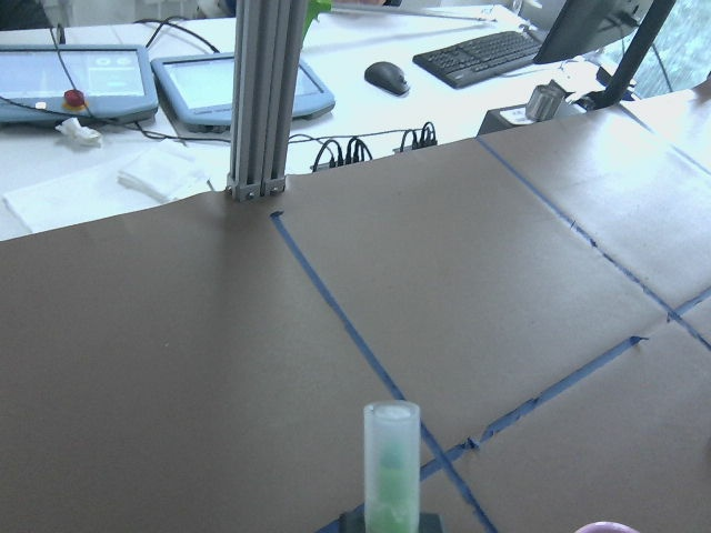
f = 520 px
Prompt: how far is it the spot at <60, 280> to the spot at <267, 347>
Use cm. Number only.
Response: 21.4

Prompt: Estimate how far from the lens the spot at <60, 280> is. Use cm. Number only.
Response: 50.7

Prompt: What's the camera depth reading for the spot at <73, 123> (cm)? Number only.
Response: 79.1

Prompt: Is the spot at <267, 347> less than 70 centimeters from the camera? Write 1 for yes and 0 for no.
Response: 1

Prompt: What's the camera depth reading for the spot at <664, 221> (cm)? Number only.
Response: 80.4

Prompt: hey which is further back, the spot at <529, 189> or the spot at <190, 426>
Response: spot at <529, 189>

